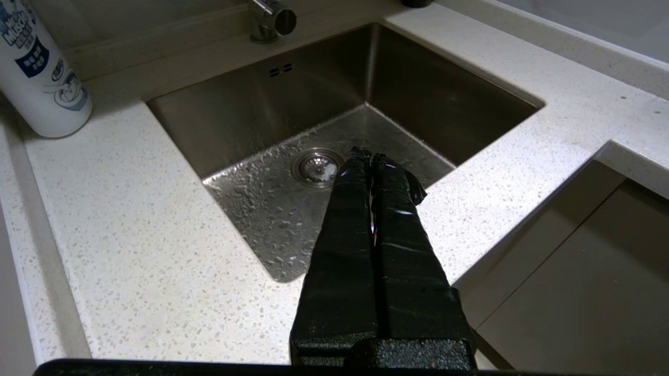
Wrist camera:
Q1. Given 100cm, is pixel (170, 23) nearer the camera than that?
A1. Yes

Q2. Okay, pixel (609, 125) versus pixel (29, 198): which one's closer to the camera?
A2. Pixel (29, 198)

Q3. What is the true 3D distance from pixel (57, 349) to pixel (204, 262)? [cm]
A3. 12.5cm

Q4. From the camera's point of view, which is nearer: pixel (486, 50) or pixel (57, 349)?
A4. Pixel (57, 349)

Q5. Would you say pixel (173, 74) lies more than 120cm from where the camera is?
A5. No

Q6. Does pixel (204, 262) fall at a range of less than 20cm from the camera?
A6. No

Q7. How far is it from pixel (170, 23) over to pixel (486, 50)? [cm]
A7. 57.7cm

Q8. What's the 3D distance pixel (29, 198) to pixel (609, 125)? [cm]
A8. 75.8cm

